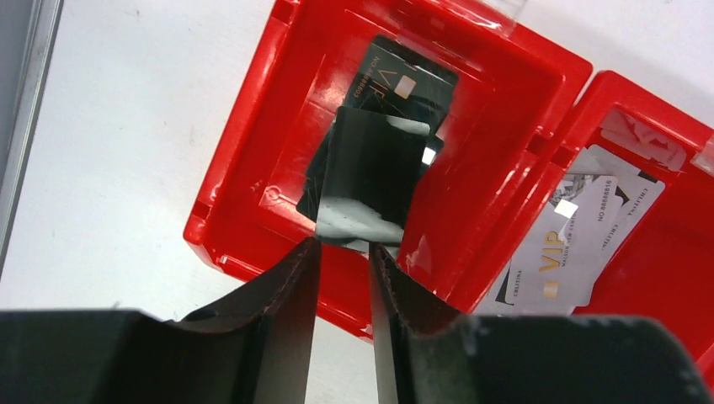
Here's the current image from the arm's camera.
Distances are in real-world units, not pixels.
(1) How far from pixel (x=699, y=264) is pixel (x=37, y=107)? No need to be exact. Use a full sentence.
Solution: In the real scene, pixel (x=37, y=107) and pixel (x=699, y=264) are separated by 40 centimeters, point to point.
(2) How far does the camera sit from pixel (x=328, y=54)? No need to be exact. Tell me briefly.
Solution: The scene depth at pixel (x=328, y=54) is 21 centimeters.
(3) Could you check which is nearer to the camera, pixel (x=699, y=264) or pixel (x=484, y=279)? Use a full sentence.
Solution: Looking at pixel (x=699, y=264) and pixel (x=484, y=279), what sits nearer the lens is pixel (x=484, y=279).
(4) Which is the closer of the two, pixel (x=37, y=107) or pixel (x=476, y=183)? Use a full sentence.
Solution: In the depth comparison of pixel (x=37, y=107) and pixel (x=476, y=183), the closer one is pixel (x=476, y=183).
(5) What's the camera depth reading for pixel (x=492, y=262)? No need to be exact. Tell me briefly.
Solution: The distance from the camera to pixel (x=492, y=262) is 15 centimeters.
